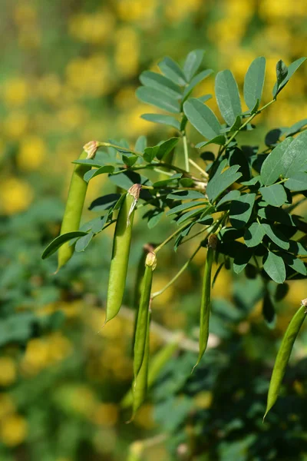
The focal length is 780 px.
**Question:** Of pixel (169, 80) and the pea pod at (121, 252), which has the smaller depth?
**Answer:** The pea pod at (121, 252).

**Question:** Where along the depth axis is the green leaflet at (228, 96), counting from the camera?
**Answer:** 25.1 centimetres.

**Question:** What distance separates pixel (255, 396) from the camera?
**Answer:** 33.3 centimetres.

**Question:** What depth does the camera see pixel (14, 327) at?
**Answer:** 36.5 centimetres.

